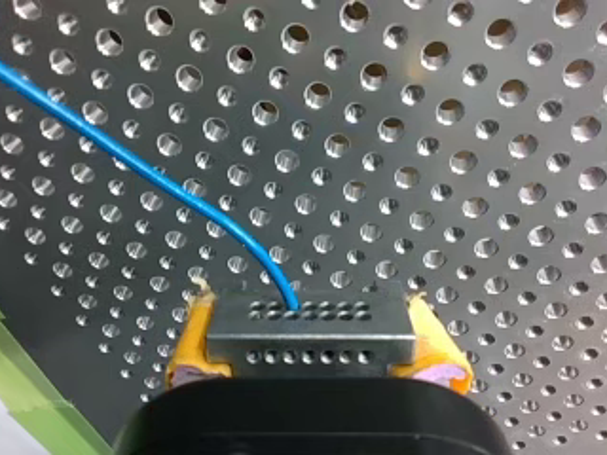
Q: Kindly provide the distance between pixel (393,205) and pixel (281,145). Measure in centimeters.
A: 5.0 centimetres
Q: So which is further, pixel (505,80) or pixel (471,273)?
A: pixel (471,273)
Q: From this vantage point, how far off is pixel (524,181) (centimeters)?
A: 20.6 centimetres
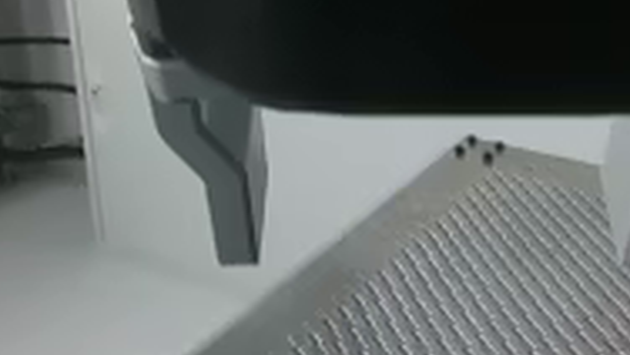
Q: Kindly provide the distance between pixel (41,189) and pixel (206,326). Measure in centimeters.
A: 72.9 centimetres
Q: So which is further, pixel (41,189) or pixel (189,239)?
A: pixel (41,189)
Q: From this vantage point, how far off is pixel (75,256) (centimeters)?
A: 215.2 centimetres
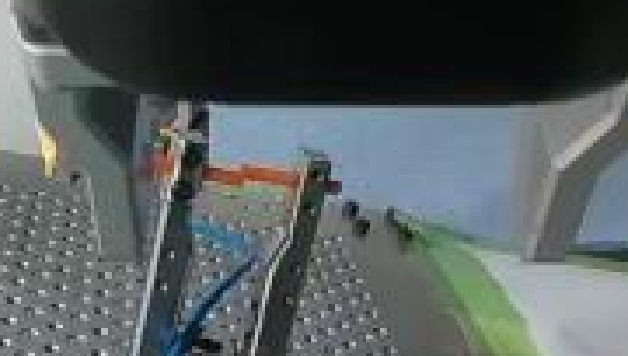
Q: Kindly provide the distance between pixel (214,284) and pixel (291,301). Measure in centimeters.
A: 33.0 centimetres
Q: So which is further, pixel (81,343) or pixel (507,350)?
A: pixel (507,350)
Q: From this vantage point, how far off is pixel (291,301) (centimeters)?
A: 21.6 centimetres
